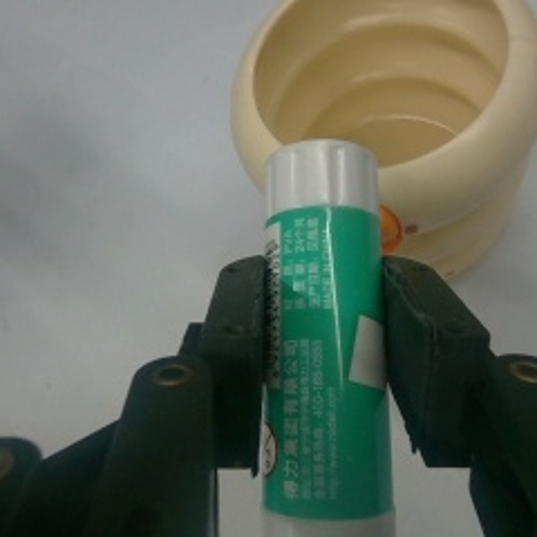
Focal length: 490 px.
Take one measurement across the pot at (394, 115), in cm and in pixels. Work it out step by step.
Real size ~ 9.7 cm
Edges: (242, 58), (528, 154)
Apparent size = sqrt((528 - 242)**2 + (154 - 58)**2) = 302 px
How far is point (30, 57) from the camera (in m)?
0.360
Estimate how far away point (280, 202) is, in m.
0.093
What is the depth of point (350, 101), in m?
0.231
